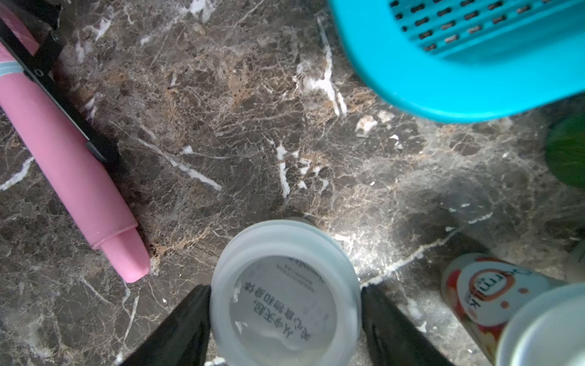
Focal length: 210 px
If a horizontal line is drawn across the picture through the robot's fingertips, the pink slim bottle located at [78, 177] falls above it.
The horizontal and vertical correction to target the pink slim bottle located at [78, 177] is 15.7 cm left and 1.9 cm up.
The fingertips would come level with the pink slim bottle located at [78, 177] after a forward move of 7.5 cm.
